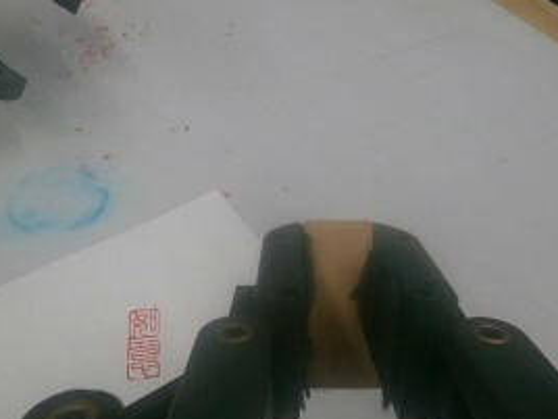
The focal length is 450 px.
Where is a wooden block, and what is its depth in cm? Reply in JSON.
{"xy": [340, 240], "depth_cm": 9.7}
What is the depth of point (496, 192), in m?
0.262
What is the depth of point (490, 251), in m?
0.238
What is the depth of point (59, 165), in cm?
24.5
